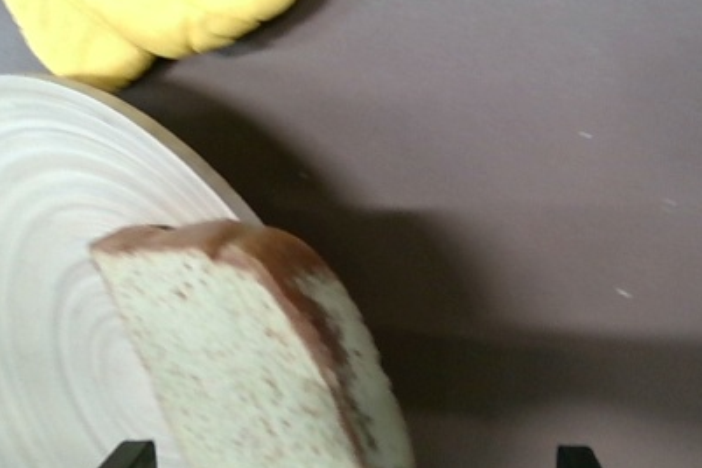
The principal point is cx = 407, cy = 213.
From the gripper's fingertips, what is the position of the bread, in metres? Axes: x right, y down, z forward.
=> -0.033, -0.026, 0.026
